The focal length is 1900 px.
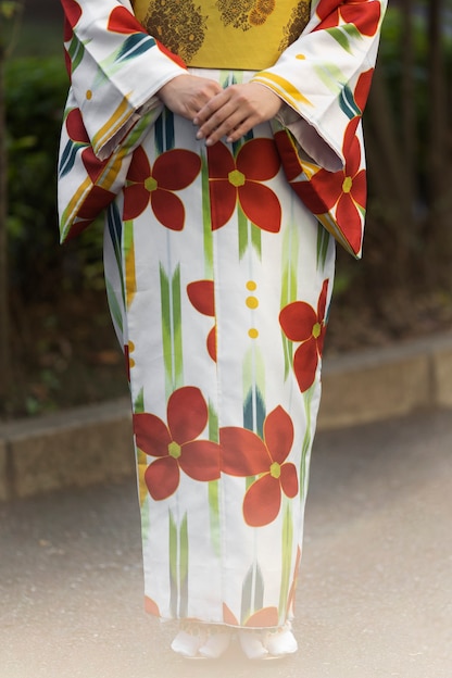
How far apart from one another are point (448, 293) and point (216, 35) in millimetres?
6055

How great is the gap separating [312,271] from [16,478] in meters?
2.62

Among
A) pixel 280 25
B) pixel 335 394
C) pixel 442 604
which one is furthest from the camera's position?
pixel 335 394

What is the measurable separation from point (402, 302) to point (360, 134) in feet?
17.0

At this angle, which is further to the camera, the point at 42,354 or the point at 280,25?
the point at 42,354

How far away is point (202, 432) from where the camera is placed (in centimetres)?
393

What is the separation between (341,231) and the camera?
159 inches

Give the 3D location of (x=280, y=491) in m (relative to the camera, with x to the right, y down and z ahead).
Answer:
(0.12, 0.32, 4.01)

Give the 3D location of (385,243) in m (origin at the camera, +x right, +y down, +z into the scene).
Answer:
(0.78, -0.46, 9.28)

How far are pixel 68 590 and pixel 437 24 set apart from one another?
538 centimetres

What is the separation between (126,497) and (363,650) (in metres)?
2.22

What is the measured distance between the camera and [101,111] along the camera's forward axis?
3903 millimetres

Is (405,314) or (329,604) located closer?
(329,604)

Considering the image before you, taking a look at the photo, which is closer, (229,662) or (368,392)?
(229,662)

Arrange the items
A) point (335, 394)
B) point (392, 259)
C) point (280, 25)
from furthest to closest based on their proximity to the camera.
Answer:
point (392, 259)
point (335, 394)
point (280, 25)

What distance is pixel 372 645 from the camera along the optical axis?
4.41 metres

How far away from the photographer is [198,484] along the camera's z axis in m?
3.94

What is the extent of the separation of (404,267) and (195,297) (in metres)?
5.62

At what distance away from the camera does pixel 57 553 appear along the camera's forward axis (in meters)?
5.62

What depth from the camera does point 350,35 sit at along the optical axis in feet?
13.0

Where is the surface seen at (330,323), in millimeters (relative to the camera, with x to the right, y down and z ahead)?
(493, -74, 8943)

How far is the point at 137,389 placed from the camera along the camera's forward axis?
4.03m

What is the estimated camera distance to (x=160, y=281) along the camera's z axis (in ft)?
13.0
